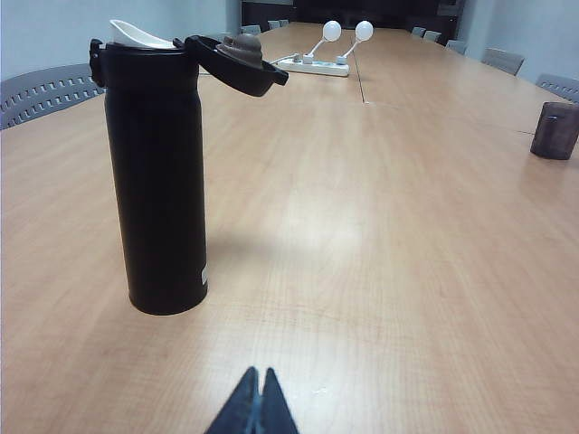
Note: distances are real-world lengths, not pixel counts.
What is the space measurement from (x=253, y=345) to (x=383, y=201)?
12.72 inches

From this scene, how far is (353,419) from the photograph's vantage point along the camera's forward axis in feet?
0.850

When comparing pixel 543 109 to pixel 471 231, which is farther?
pixel 543 109

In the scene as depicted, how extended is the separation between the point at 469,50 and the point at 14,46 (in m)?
5.369

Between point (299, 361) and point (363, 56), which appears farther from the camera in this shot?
point (363, 56)

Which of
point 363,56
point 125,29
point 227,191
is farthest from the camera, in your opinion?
point 363,56

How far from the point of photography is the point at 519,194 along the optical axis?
62.1 cm

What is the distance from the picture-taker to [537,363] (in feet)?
1.029

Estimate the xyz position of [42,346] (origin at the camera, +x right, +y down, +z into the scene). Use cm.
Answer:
(-18.1, 9.4, 29.7)

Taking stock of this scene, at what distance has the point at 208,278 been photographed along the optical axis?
0.384m

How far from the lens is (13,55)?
8.442ft

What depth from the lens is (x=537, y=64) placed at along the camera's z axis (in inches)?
152.18

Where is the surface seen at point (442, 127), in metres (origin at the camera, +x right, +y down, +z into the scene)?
(0.349, -0.209, 0.973)

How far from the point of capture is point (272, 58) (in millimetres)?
1891

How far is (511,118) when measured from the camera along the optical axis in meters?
1.084

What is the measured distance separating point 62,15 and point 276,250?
3.408 m

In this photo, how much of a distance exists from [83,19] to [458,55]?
2820mm

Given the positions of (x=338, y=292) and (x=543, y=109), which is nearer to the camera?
(x=338, y=292)

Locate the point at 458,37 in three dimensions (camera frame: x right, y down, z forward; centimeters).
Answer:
(240.8, -262.6, 609.2)

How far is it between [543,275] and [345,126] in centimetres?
58.5

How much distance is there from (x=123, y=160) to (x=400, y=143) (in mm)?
655

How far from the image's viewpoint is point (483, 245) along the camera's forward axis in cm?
47.4

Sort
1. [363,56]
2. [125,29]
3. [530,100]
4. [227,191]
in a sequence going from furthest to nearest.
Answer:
[363,56] → [530,100] → [227,191] → [125,29]
